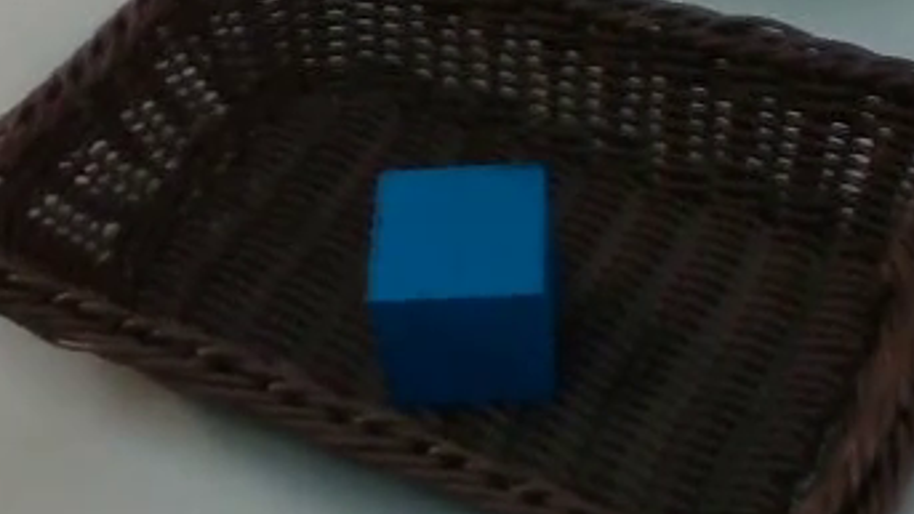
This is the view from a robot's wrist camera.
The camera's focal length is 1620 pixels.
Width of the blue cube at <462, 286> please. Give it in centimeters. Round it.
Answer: 5 cm.
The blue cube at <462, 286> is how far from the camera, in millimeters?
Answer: 444 mm.
